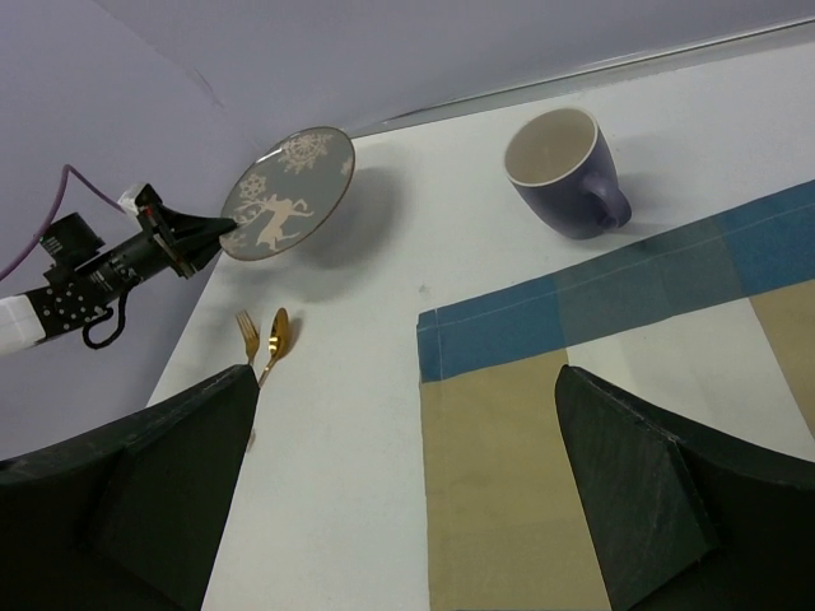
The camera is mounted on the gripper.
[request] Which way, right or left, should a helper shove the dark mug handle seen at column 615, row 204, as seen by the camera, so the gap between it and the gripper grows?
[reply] Right
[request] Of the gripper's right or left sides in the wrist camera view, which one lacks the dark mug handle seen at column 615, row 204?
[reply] Left
